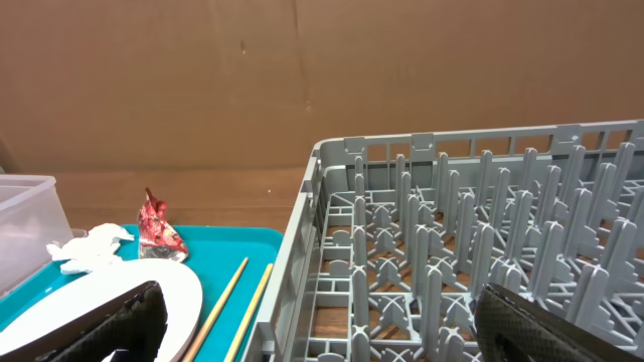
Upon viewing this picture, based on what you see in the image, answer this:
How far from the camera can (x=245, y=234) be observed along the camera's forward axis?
436mm

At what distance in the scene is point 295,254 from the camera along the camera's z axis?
26.9 cm

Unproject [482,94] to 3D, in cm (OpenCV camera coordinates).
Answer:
(27.3, -14.3, 54.1)

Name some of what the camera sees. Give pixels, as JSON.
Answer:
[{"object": "rack", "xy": [473, 251]}]

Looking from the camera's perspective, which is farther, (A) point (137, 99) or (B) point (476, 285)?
(A) point (137, 99)

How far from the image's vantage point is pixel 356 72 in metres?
0.56

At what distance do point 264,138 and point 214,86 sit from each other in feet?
0.43

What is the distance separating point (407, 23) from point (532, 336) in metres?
0.53

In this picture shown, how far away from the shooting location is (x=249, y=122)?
0.63 meters

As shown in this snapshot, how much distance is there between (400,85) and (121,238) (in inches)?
19.34

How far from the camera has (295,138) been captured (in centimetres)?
63.2

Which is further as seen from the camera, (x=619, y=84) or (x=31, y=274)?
(x=619, y=84)

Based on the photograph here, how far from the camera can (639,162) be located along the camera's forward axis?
43.4cm

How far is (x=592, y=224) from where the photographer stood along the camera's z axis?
369mm

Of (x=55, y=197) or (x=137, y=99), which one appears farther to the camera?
(x=137, y=99)

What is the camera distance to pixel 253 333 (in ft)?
0.62

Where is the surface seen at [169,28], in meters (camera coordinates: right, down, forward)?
(-0.268, -0.271, 0.580)

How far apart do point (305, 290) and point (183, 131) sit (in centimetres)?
50.9
